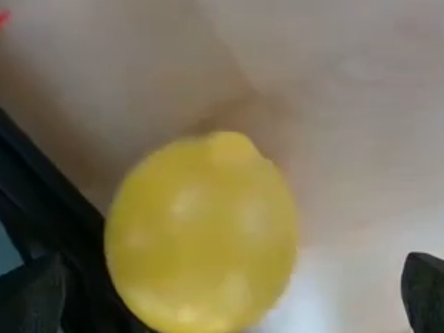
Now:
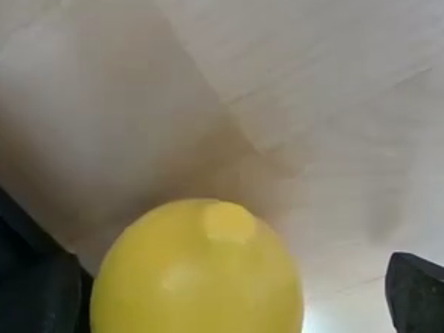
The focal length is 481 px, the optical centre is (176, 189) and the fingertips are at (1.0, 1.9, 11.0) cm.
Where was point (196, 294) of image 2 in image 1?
[202, 218]
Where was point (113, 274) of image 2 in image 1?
[126, 204]
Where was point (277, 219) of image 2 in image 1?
[278, 159]
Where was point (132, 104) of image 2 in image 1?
[142, 49]
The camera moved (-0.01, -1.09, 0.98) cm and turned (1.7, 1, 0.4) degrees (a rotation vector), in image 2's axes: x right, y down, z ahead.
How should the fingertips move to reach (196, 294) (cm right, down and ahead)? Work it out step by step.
In image 1: (202, 218)
Lens distortion: small
Without the rotation = (202, 218) rotated by (-1.7, -1, -0.4) degrees = (194, 232)
Parallax in y = 232 - 294 = -62 px
Pixels from centre = 232 - 189 = 43 px
Depth = (focal length * move down - pixels from centre * move ahead) / parallax = (481 * (-1.09) - 43 * 0.98) / (-62) = (-524.29 - 42.14) / (-62) = -566.43 / (-62) = 9.1 cm
Right of the camera = (x - centre x) * depth / focal length = (196 - 176) * 9.1 / 481 = 0.4 cm
Down from the camera = (y - centre y) * depth / focal length = (294 - 189) * 9.1 / 481 = 2.0 cm
Offset = (right, down, depth) - fingertips = (0.4, 2.0, 9.1) - (1.0, 1.9, 11.0) = (-0.6, 0.1, -1.9) cm
Between the fingers? yes
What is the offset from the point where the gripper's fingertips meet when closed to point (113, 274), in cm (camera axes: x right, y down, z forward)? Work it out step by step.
In image 1: (126, 204)
Lens distortion: small
Without the rotation = (126, 204) rotated by (-1.7, -1, -0.4) degrees = (118, 219)
Parallax in y = 219 - 274 = -55 px
Pixels from centre = 219 - 189 = 30 px
Depth = (focal length * move down - pixels from centre * move ahead) / parallax = (481 * (-1.09) - 30 * 0.98) / (-55) = (-524.29 - 29.4) / (-55) = -553.69 / (-55) = 10.1 cm
Right of the camera = (x - centre x) * depth / focal length = (113 - 176) * 10.1 / 481 = -1.3 cm
Down from the camera = (y - centre y) * depth / focal length = (274 - 189) * 10.1 / 481 = 1.8 cm
Offset = (right, down, depth) - fingertips = (-1.3, 1.8, 10.1) - (1.0, 1.9, 11.0) = (-2.3, -0.1, -0.9) cm
Between the fingers? maybe
